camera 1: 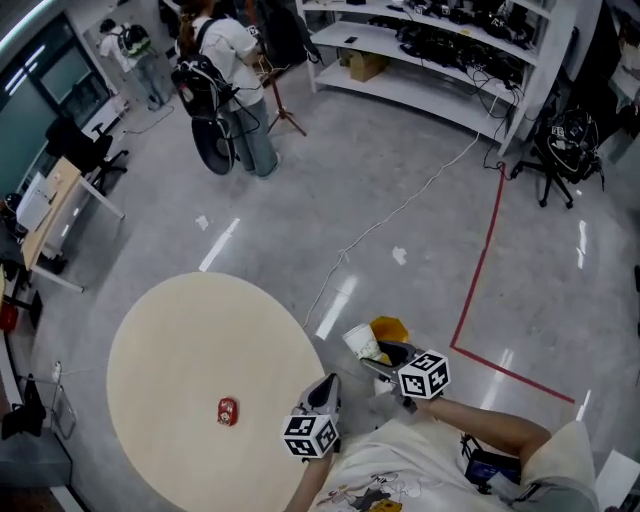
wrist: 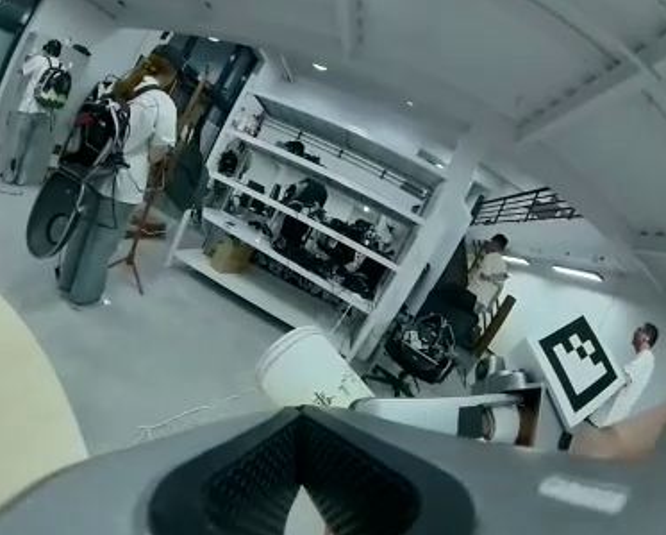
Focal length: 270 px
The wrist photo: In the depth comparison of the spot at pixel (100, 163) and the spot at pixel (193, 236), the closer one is the spot at pixel (100, 163).
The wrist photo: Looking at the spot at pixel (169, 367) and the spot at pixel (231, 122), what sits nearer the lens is the spot at pixel (169, 367).
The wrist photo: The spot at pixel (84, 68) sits 2.58 meters from the camera.
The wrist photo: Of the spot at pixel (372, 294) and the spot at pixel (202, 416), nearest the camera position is the spot at pixel (202, 416).
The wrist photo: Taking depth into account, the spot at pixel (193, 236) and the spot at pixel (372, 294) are 2.21 meters apart.
